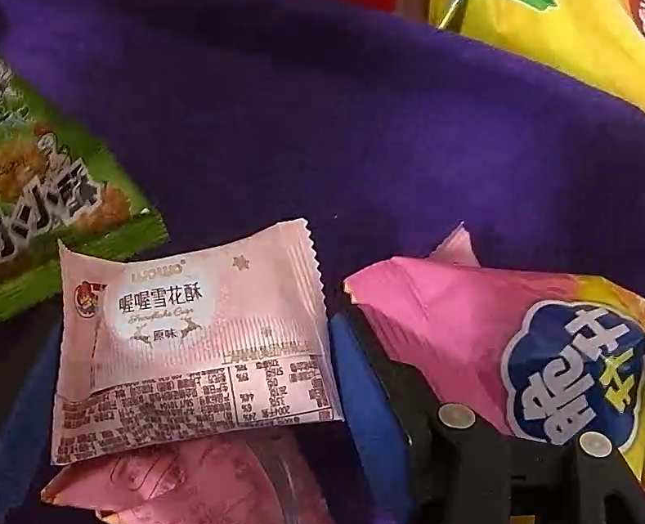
1. Please tell me the depth of the crumpled pink wrapper at column 217, row 521 as seen from the camera. (Unit: inches) No need to be exact. Number only.
4
2. Depth reading at the pale pink snowflake-crisp packet at column 194, row 333? (Unit: inches) No need to be exact. Number only.
4
3. Is the green triangular pack at column 38, row 194 farther from the camera than the yellow chips bag at column 594, row 23, or is it the other way around?
yellow chips bag
4. how far is it the pale pink snowflake-crisp packet at column 194, row 333 to the green triangular pack at column 38, row 194
(Unit: inches) No need to be exact. Number only.
3
5. From the camera, how far is the pink-and-yellow bag at column 545, row 366? (Unit: inches) No need to be exact. Number only.
4
6. Point column 219, row 239: less than 16 in from camera? (Y/N)
Y
7. Which has more distance from the camera: point column 382, row 414 or point column 384, row 276?
point column 384, row 276
8. Less than 10 in from the camera: is that where point column 179, row 185 is? (Y/N)
Y
